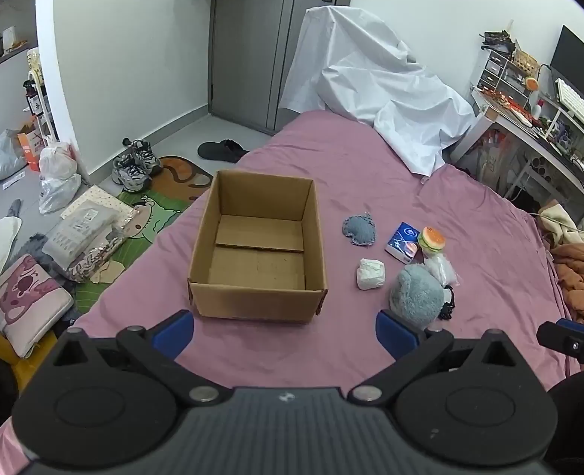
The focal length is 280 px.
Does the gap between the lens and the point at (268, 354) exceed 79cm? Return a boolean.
false
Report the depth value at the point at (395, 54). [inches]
I'd estimate 32.1in.
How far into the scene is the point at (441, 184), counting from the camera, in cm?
Roughly 64.5cm from the viewpoint.
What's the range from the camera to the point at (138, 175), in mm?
It's roughly 1082mm from the lens.
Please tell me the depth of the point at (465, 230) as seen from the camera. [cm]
It's 53.5cm away.
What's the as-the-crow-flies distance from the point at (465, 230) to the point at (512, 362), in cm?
Just about 57.4cm.
